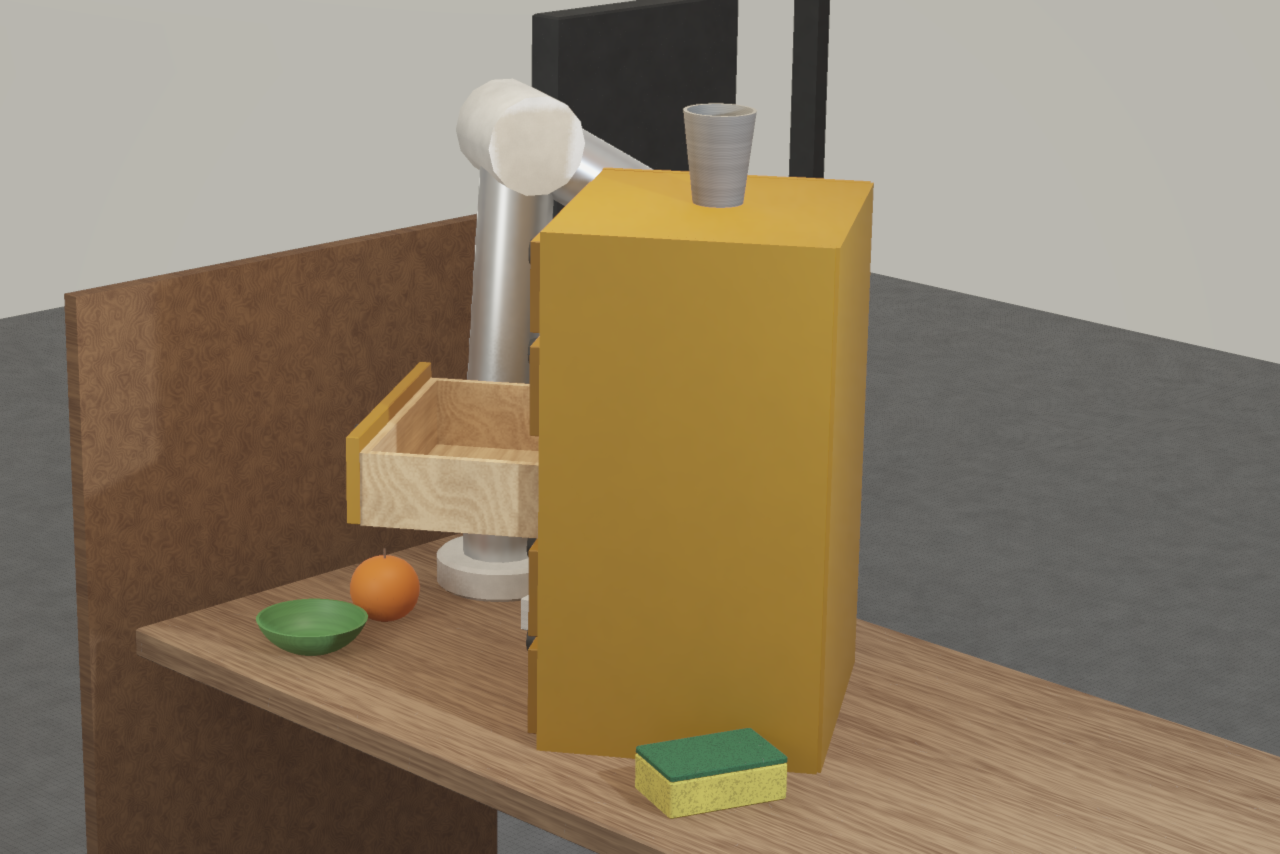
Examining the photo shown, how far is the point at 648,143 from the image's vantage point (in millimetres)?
5158

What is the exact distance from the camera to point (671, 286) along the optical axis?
2503 mm

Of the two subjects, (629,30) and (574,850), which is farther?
(629,30)

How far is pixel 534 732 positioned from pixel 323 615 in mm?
362

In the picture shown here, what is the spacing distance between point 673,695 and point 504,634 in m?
0.367

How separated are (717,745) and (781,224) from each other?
1.518 ft

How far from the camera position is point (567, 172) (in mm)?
2927

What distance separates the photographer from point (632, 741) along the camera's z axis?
2.628 meters

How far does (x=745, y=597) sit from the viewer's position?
8.431 ft

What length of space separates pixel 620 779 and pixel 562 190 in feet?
2.182

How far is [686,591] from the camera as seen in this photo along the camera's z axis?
8.458ft

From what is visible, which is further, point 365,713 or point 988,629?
point 988,629

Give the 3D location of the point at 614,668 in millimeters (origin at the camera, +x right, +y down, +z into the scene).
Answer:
(-23, 217, 2611)

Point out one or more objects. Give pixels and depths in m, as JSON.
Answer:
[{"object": "bowl", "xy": [312, 625], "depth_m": 2.923}]

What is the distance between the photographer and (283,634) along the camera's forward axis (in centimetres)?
283.5

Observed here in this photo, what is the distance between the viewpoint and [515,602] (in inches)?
119.08

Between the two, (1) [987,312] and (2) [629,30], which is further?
(1) [987,312]

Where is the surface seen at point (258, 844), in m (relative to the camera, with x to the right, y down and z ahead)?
(-0.422, 0.462, 3.210)
